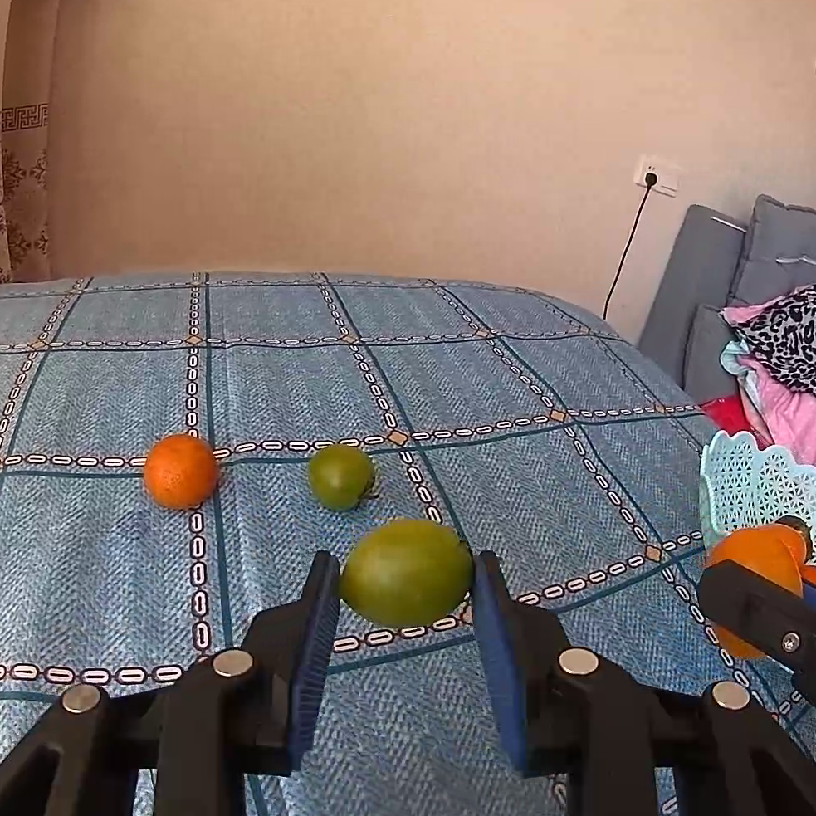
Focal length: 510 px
need width of the green lemon-shaped fruit at pixel <408, 571>
[A] 0.030 m [B] 0.048 m

A

What depth does the camera see the orange at pixel <178, 466> at?
[A] 0.235 m [B] 0.484 m

A

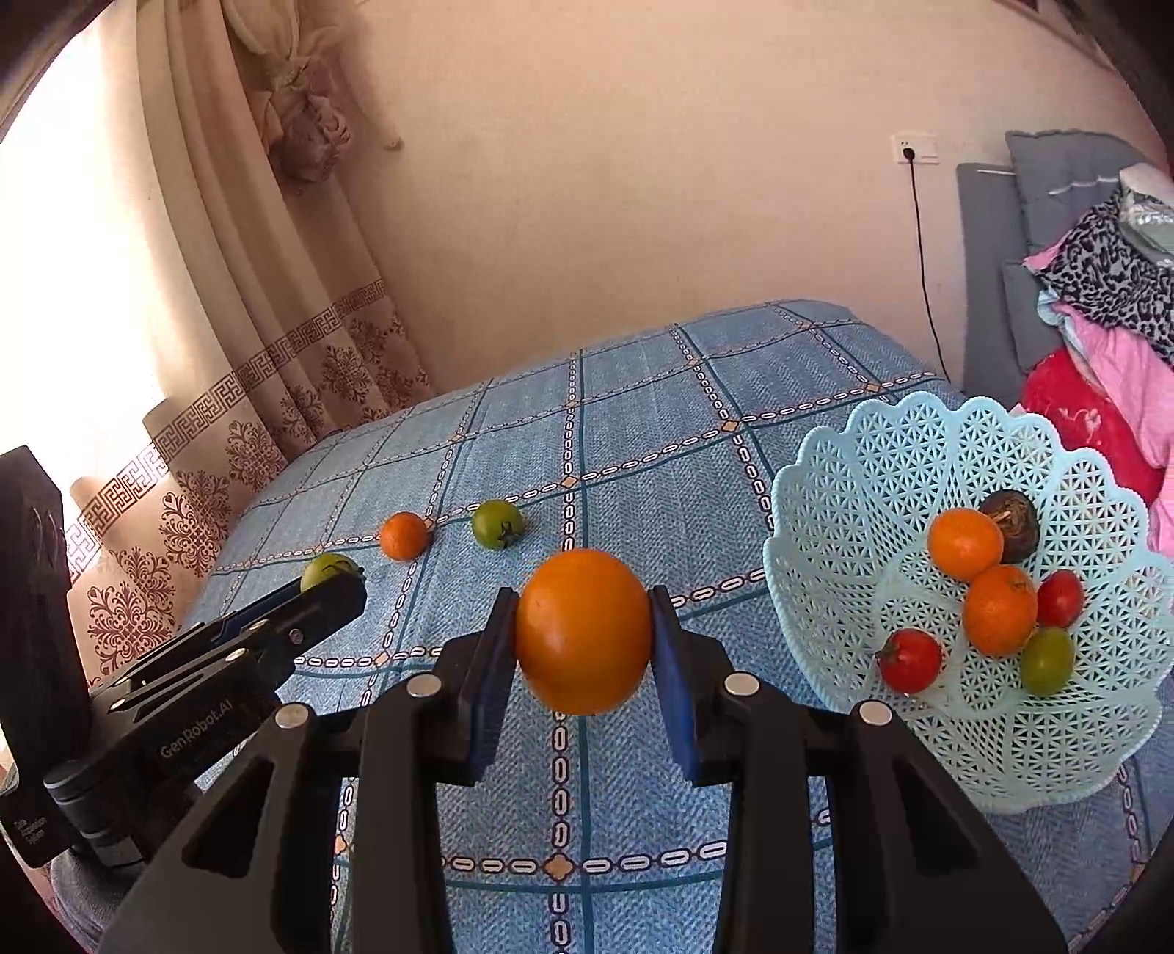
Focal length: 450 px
What depth does the camera see the green fruit at pixel <499, 521> at?
[A] 0.138 m [B] 0.301 m

B

